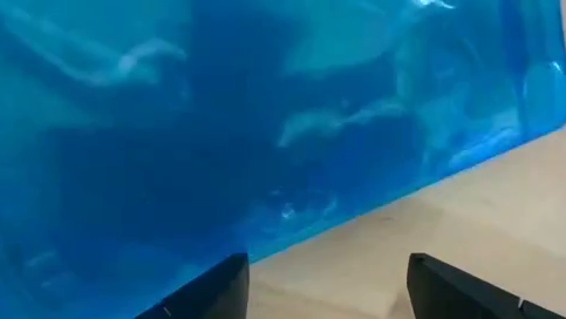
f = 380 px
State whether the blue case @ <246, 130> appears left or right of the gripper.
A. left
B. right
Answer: A
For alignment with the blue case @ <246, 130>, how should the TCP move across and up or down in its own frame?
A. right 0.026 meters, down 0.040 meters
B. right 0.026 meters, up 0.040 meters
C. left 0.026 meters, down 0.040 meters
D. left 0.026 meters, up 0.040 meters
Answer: D
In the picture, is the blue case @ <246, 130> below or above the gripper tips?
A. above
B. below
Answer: A
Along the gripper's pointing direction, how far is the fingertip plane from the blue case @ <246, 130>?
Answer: 0.010 meters.
